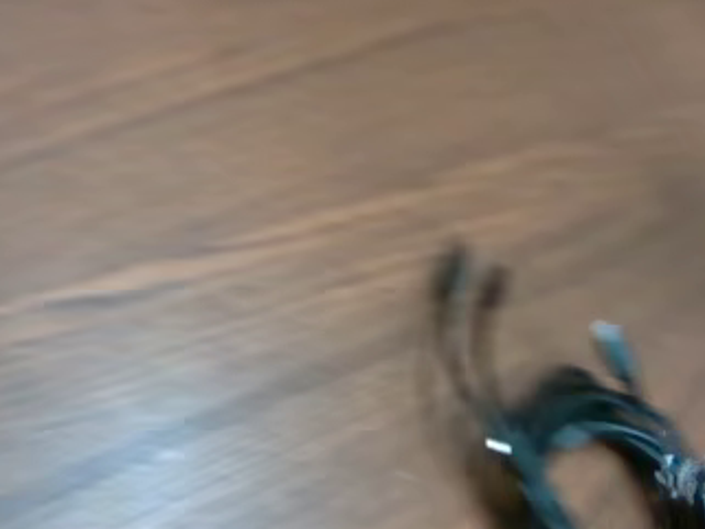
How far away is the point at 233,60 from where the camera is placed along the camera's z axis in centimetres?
40.7

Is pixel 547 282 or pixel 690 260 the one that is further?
pixel 690 260

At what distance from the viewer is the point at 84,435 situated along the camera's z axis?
0.265 m

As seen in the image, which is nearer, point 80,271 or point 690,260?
point 80,271

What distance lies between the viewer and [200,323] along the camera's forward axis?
0.309 metres

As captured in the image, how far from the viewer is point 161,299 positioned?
0.308m

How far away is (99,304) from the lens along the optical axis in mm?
296

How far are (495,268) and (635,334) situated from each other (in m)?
0.089

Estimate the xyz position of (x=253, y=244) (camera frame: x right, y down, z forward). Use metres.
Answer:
(-0.048, -0.010, 0.342)

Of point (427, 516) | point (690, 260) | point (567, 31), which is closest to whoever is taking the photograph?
point (427, 516)

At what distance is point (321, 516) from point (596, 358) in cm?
18.0

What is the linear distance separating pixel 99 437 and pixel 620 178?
36.5cm

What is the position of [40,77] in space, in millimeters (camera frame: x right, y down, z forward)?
(-156, -94, 350)

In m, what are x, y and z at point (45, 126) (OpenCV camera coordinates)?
(-0.147, -0.066, 0.335)

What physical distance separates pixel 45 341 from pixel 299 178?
154mm

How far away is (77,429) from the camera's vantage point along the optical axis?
0.872 ft

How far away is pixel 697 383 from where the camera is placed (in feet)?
1.309

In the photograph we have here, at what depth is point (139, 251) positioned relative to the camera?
31.7 cm

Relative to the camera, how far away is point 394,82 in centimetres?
44.6

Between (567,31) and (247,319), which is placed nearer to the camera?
(247,319)

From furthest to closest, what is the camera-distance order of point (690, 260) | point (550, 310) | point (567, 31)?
point (567, 31) > point (690, 260) > point (550, 310)

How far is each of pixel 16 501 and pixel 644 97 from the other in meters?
0.497

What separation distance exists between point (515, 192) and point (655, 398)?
5.48 inches
